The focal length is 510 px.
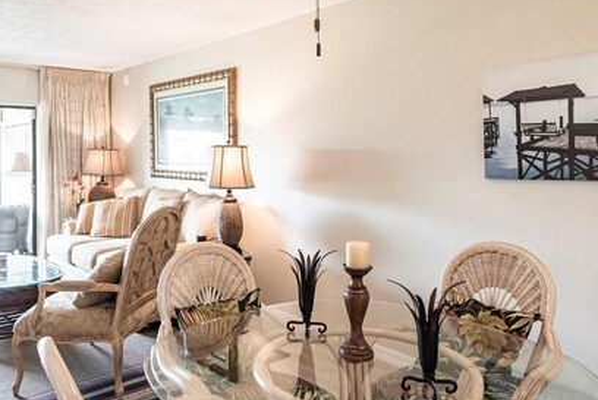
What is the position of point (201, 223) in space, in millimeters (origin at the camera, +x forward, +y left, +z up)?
(4386, 818, -204)

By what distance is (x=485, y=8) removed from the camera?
2.70 meters

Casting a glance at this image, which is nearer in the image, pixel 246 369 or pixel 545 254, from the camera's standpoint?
pixel 246 369

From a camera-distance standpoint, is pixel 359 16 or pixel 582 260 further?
pixel 359 16

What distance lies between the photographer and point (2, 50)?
5.24 m

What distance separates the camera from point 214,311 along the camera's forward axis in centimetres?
214

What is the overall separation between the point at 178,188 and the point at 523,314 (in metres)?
4.15

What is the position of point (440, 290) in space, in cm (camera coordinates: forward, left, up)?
(219, -63, -40)

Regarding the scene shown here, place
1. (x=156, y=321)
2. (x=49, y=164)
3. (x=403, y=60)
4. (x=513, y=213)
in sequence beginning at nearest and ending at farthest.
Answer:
1. (x=513, y=213)
2. (x=403, y=60)
3. (x=156, y=321)
4. (x=49, y=164)

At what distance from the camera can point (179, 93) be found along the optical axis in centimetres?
528

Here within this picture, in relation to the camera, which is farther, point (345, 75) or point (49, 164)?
point (49, 164)

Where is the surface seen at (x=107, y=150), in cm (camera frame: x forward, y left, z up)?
(621, 223, 58)

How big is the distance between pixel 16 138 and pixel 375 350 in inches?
233

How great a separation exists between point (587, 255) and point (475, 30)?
1333mm

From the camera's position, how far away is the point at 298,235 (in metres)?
3.93

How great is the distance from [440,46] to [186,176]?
3099 mm

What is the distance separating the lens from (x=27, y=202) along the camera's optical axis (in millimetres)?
6395

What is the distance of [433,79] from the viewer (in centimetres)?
296

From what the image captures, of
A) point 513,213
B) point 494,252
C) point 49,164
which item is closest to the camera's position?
point 494,252

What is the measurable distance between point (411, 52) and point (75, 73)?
183 inches

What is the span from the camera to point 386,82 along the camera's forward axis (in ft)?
10.7

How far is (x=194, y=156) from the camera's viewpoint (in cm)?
518

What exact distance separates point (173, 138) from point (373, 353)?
13.5 feet
